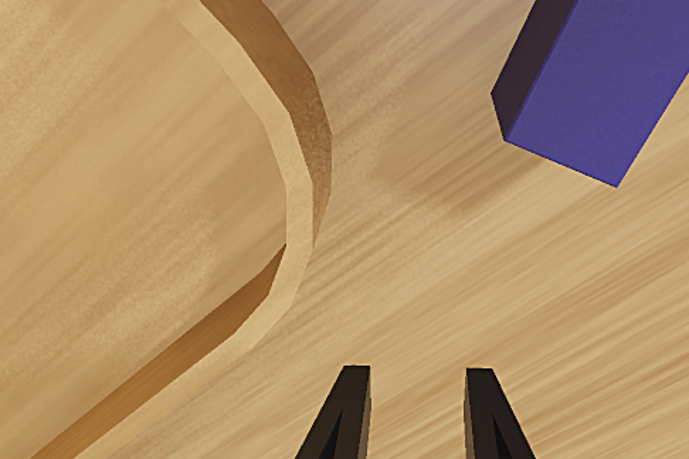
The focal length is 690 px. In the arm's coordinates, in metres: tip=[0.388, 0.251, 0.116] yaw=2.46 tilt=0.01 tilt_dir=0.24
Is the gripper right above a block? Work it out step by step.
Block: pixel (618, 36)
Where the gripper would land: (423, 159)
Offset right in the image: about 0.037 m
Offset up in the image: about 0.040 m
Image right, in the arm's axes = (cos(yaw), sin(yaw)) = (cos(2.46), sin(2.46)) = (-0.777, 0.630)
Image up, in the arm's axes = (-sin(yaw), cos(yaw)) = (-0.630, -0.777)
Move = offset right * image right + offset up * image up = 0.037 * (-0.777, 0.630) + 0.040 * (-0.630, -0.777) = (-0.054, -0.008) m
New position = tip + move = (0.388, 0.251) + (-0.054, -0.008) = (0.334, 0.243) m
Distance to move = sqrt((-0.054)^2 + (-0.008)^2) = 0.055 m
Lined up (within 0.02 m)? 0.055 >= 0.02, so no
